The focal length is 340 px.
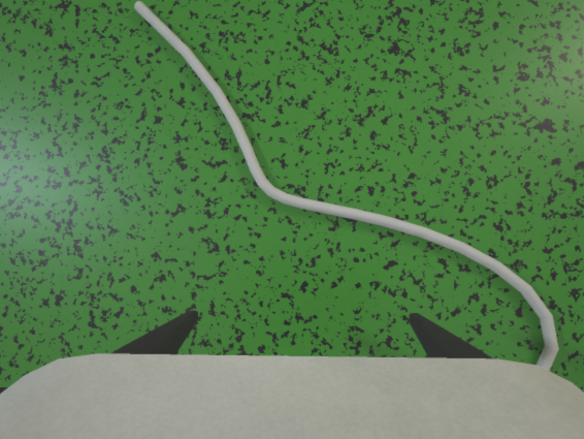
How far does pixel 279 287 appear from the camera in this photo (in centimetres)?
18.9

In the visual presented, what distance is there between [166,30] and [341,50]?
105 millimetres

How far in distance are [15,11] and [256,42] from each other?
157 millimetres

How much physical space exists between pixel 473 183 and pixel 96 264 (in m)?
0.22

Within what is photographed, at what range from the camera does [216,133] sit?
203mm

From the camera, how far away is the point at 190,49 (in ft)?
0.69

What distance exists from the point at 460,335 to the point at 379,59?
0.16 meters

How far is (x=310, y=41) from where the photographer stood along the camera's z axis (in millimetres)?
204

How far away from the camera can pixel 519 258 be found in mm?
178

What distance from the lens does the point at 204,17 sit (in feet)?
0.70

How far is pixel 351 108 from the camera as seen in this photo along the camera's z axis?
7.75 inches

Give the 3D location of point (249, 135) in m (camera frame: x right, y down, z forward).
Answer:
(-0.025, -0.049, 0.201)

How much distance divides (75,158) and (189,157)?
70 mm

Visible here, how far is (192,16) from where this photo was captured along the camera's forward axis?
213mm

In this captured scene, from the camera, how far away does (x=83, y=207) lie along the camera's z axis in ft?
0.68

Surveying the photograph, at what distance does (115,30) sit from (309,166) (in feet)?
0.49

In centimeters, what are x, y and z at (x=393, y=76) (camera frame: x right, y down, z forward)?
(6.0, -8.3, 19.7)

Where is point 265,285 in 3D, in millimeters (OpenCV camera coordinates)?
(-14, 37, 190)
